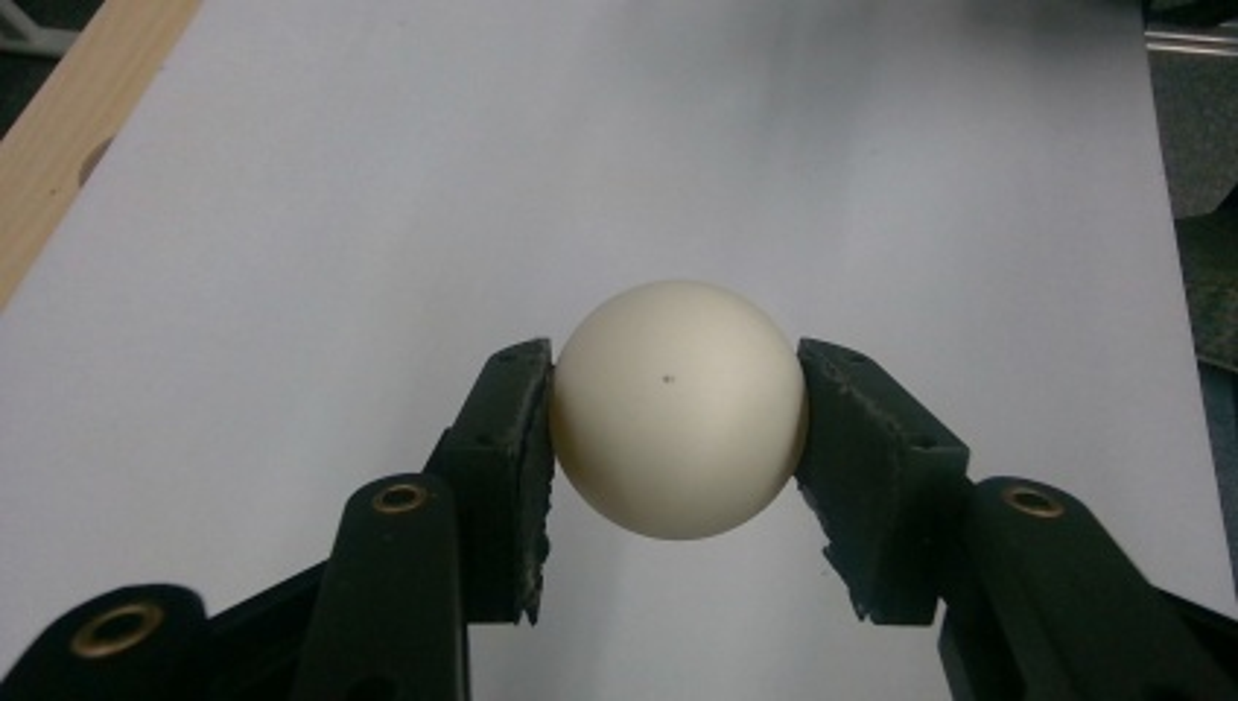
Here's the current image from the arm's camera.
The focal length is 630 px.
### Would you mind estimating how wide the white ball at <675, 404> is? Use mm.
31 millimetres

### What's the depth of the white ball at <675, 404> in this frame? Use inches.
2.8 inches or so.

